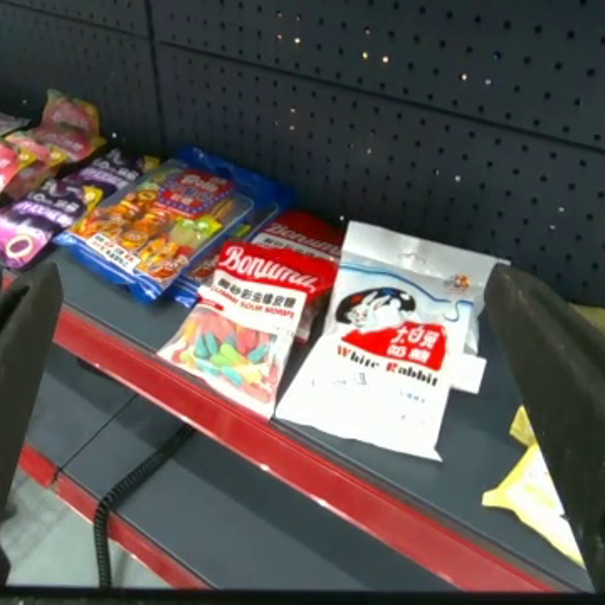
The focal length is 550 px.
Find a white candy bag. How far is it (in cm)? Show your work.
Location: (389, 360)
Endpoints: (327, 319), (481, 367)
Span in the image = sqrt((481 - 327)**2 + (367 - 319)**2) = 161 px
Actual span ~ 14.1 cm
Distance from the camera = focal length * actual span / span in the image = 550 * 14.1 / 161 = 48.2 cm
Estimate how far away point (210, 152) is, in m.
0.739
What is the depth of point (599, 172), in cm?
49.2
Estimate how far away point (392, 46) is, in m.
0.528
